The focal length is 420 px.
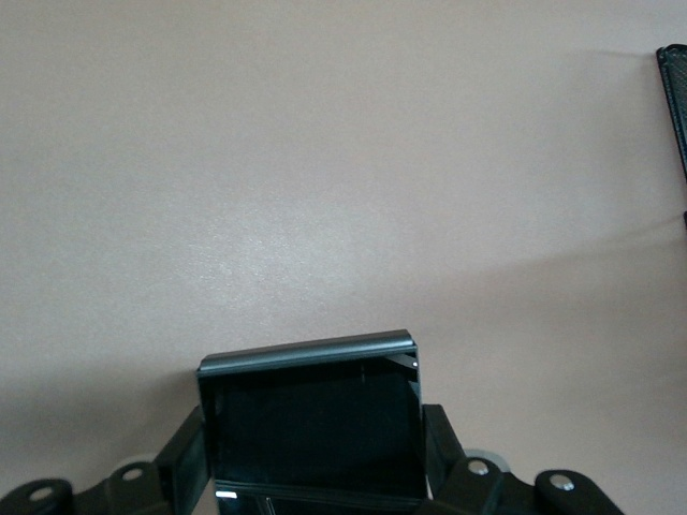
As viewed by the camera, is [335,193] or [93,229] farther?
[335,193]

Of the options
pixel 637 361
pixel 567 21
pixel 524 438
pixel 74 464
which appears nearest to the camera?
pixel 74 464

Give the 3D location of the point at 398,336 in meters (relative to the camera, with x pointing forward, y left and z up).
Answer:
(0.135, -0.017, -0.024)

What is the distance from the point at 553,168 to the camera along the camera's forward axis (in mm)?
277

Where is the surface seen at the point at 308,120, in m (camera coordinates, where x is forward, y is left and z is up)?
(0.226, 0.021, 0.077)

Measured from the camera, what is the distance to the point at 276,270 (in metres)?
0.21

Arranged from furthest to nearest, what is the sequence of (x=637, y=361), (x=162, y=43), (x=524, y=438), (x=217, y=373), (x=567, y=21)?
(x=567, y=21) > (x=637, y=361) > (x=524, y=438) > (x=162, y=43) > (x=217, y=373)

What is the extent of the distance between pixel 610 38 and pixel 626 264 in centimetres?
17.6

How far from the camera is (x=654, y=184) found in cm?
30.7

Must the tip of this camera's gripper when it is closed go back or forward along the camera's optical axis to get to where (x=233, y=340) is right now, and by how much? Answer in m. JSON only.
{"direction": "forward", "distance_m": 0.032}

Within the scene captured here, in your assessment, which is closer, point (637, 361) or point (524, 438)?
point (524, 438)

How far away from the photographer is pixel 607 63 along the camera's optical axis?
310 mm

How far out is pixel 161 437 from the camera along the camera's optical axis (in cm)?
18.1

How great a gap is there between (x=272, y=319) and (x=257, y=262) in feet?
0.10

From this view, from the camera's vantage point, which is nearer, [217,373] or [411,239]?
[217,373]

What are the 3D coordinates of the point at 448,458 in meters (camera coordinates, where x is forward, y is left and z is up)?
(0.117, -0.029, -0.055)

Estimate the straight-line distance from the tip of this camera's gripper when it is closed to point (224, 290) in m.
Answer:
0.08

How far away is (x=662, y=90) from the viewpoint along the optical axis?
326mm

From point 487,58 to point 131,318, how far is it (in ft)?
0.86

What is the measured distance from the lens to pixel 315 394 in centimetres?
13.2

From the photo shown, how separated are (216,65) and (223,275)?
0.358 feet

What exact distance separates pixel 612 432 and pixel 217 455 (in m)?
0.25

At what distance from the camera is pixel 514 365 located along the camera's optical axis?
24.5cm

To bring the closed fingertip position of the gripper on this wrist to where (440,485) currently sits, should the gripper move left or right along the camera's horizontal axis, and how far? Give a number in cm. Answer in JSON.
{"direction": "right", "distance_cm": 3.7}

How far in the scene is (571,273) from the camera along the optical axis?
269 millimetres

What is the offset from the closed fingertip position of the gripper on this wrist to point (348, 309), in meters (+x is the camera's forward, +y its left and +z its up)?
(0.053, -0.011, 0.038)

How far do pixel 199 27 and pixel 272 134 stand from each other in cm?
6.7
